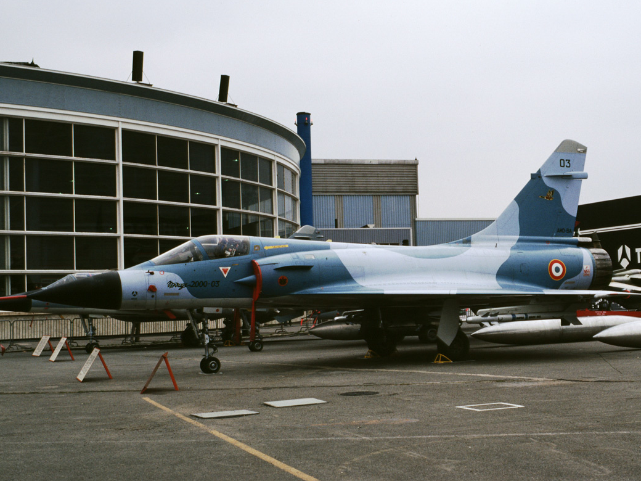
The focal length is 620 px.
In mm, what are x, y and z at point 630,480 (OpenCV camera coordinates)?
(2151, 1664, 4205)

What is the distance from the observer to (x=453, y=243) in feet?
52.3

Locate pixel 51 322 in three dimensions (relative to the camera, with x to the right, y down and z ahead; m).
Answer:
(-11.59, 3.55, 26.86)

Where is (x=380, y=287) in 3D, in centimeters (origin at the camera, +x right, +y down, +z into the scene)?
(130, 102, 1326)

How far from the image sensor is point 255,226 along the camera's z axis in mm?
35275

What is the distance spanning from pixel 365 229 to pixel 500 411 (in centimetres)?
4268

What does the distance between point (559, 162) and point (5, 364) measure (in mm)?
15487

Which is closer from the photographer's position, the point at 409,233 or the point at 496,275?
the point at 496,275

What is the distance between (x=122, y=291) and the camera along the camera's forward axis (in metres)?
11.5

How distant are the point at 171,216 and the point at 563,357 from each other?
22842mm

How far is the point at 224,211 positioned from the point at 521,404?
27385 millimetres

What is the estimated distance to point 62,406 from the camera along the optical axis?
873 centimetres

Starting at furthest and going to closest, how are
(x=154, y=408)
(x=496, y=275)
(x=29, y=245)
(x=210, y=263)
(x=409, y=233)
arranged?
(x=409, y=233), (x=29, y=245), (x=496, y=275), (x=210, y=263), (x=154, y=408)

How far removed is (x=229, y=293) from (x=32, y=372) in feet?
16.8

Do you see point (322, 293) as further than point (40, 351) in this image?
No

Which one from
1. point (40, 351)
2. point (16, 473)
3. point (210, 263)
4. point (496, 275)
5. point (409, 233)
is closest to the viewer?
point (16, 473)

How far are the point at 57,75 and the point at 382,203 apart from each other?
30.5 meters

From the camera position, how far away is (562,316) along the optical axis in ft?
46.2

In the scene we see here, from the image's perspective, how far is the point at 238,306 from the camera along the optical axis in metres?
12.7

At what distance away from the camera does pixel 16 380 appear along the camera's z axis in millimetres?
12343

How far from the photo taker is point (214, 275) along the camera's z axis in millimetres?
12306

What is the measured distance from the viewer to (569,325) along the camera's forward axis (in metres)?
16.3

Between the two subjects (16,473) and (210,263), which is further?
(210,263)
